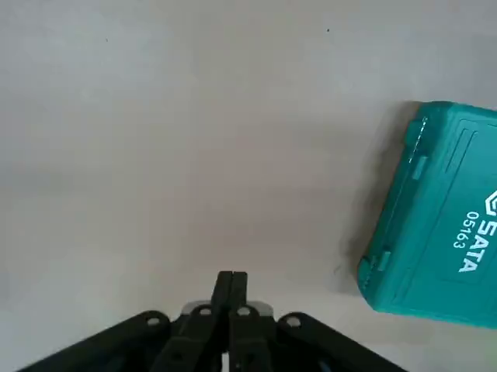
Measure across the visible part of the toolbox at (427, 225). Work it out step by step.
Physical span ~ 35.1 cm
Edges: (427, 103), (427, 317)
Span in pixels = 317 - 103 = 214 px
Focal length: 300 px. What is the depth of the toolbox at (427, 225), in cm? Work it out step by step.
Depth = focal length * physical span / span in pixels = 300 * 35.1 / 214 = 49.2 cm
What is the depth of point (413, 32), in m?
0.43
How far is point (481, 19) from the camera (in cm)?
43.5
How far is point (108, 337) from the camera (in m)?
0.10
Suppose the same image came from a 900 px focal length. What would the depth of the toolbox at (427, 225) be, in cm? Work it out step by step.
Depth = focal length * physical span / span in pixels = 900 * 35.1 / 214 = 147.6 cm
